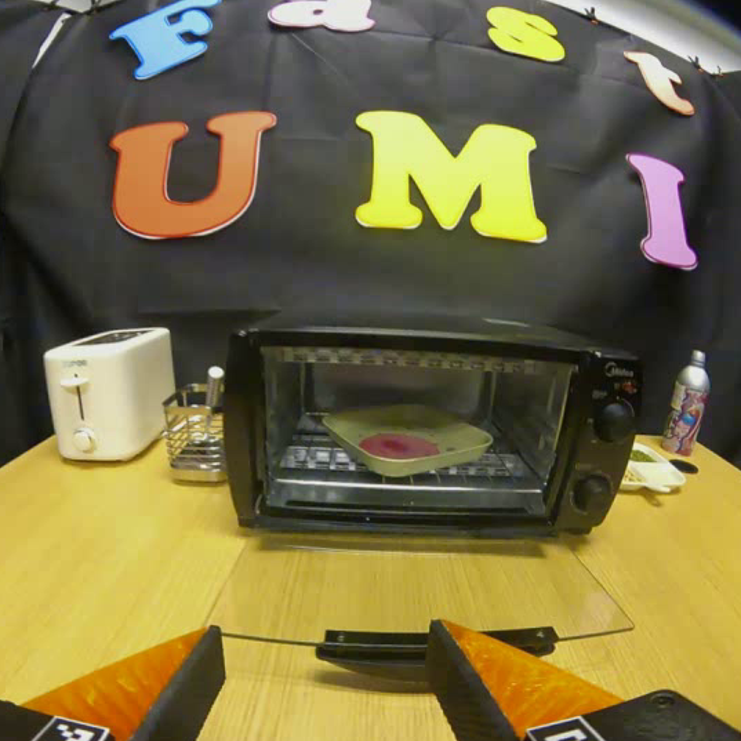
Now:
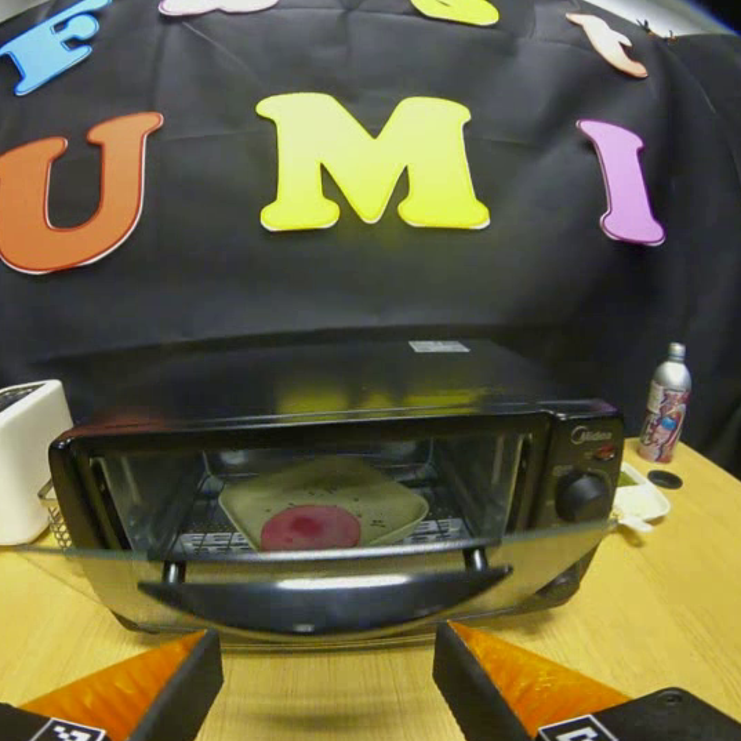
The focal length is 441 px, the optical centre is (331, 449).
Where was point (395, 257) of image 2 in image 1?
[465, 260]
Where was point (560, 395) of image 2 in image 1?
[598, 345]
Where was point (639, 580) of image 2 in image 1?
[656, 526]
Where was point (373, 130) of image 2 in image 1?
[453, 150]
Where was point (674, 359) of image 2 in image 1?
[695, 364]
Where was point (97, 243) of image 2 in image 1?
[210, 219]
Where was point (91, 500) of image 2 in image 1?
[252, 383]
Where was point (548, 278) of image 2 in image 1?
[593, 289]
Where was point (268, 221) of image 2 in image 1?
[362, 218]
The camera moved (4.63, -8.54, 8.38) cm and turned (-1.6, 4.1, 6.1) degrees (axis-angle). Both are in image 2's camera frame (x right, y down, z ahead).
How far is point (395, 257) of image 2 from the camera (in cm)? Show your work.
Match in image 1: (465, 260)
Lens distortion: too large to triangulate
Depth by eye ≈ 54.4 cm
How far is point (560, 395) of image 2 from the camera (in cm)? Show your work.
Match in image 1: (598, 345)
Lens distortion: too large to triangulate
Depth by eye ≈ 22.5 cm
